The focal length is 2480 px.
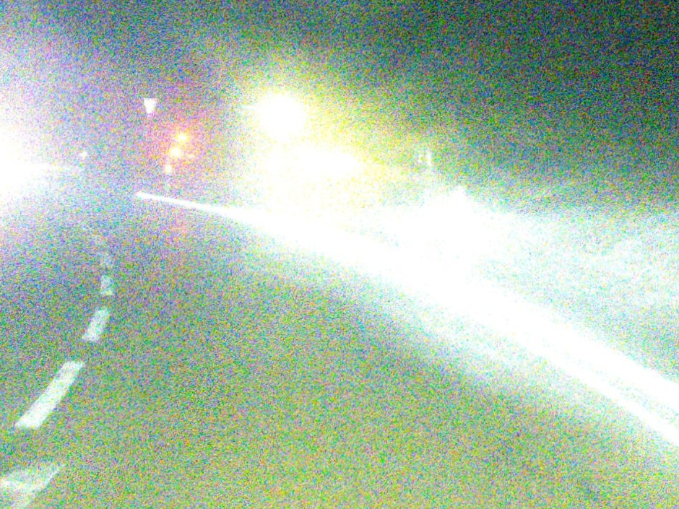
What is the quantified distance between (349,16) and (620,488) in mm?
40328

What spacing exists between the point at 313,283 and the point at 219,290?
6.46 ft

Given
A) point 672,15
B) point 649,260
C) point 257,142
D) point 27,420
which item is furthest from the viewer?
point 257,142

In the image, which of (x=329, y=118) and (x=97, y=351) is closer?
(x=97, y=351)

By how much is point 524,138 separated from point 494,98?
1.06 meters

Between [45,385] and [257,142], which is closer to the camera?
[45,385]

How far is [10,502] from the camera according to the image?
11130mm

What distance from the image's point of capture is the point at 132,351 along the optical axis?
1878cm

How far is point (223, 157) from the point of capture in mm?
57507

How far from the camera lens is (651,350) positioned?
64.1 feet

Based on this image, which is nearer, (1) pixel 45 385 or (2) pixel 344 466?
(2) pixel 344 466

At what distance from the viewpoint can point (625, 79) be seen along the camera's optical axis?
39.9m

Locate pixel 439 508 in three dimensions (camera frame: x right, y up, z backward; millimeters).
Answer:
(439, -1108, -10866)

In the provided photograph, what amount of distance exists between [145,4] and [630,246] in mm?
26895

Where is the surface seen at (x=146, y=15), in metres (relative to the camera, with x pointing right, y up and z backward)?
(-4.45, 5.49, -57.23)

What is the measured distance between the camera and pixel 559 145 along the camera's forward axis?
4420cm

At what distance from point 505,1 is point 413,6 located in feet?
21.2

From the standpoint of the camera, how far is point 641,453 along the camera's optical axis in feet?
42.6

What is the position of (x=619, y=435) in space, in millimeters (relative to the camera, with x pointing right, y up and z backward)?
(1560, -1004, -13766)

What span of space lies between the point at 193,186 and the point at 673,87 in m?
20.5

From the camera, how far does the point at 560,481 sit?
11.7 meters

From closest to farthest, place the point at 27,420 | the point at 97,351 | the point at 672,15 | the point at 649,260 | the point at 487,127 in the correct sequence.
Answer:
1. the point at 27,420
2. the point at 97,351
3. the point at 649,260
4. the point at 672,15
5. the point at 487,127

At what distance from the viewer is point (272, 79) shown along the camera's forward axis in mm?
57442
